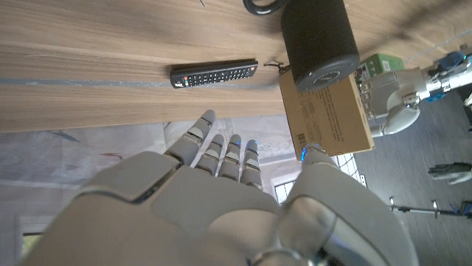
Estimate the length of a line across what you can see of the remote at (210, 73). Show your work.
Actual span ≈ 17.0 cm
Endpoints: (169, 77), (256, 70)
Span in the image = √((256 - 169)² + (77 - 70)²) = 87 px
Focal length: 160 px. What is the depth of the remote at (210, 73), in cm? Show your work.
Depth = focal length · actual span / span in the image = 160 · 17.0 / 87 = 31.3 cm
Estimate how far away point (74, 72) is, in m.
0.257
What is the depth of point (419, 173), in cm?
155.9
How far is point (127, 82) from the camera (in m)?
0.313
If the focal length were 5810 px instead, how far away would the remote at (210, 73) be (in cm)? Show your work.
Depth = focal length · actual span / span in the image = 5810 · 17.0 / 87 = 1135.3 cm
